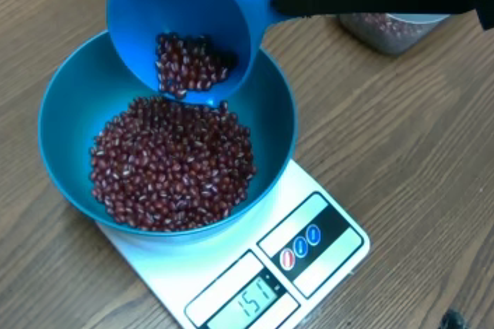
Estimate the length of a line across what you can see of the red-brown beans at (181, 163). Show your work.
Real span ~ 12.1 cm
Edges: (91, 163), (253, 163)
Apparent span = 253 - 91 = 162 px
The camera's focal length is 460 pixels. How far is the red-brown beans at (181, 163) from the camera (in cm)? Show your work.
Distance = focal length * real span / apparent span = 460 * 12.1 / 162 = 34.4 cm
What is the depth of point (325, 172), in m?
0.40
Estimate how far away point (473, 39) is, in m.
0.47
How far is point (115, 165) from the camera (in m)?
0.33
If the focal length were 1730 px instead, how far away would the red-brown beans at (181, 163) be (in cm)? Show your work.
Distance = focal length * real span / apparent span = 1730 * 12.1 / 162 = 129.2 cm
